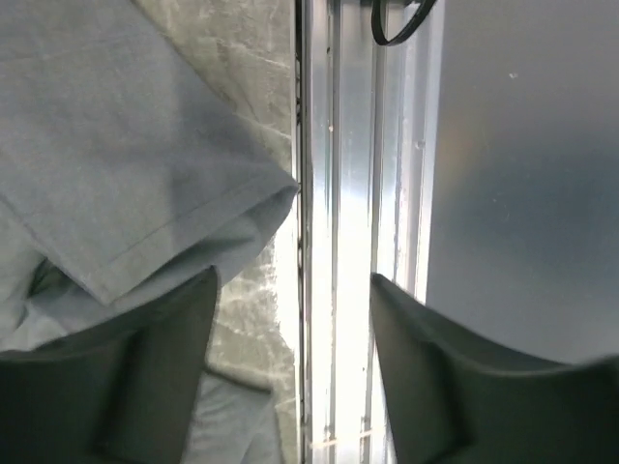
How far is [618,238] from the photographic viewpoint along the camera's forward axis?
0.314m

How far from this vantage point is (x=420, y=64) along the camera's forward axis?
244mm

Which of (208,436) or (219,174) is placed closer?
(219,174)

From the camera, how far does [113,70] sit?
0.203 meters

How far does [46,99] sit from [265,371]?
21.0 cm

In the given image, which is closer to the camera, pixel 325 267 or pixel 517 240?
pixel 325 267

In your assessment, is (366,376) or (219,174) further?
(366,376)

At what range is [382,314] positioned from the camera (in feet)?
0.416

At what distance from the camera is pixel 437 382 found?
7.3 cm

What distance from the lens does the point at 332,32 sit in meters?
0.227

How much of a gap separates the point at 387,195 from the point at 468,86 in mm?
93

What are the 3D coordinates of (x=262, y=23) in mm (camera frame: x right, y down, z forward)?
(-26, -122, 217)

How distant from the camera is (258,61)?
0.724 ft

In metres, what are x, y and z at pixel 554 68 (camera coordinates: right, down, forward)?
(0.178, -0.120, 0.270)

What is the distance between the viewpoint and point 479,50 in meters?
0.253

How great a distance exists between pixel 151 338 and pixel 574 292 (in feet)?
1.142

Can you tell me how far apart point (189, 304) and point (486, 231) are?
0.794 feet
